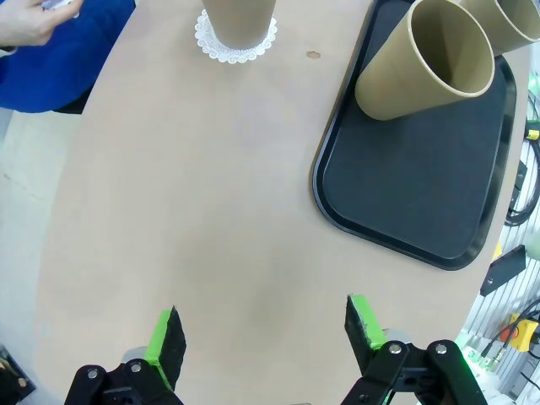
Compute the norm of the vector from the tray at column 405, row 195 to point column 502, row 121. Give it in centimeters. Close to 21 cm.
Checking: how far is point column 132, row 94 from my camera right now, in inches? The depth is 13 in.
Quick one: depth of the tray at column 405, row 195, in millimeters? Roughly 345 mm.
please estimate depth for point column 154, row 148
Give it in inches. It's about 13 in away.
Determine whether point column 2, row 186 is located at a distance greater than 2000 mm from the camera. nope
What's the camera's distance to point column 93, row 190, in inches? It's about 13 in away.
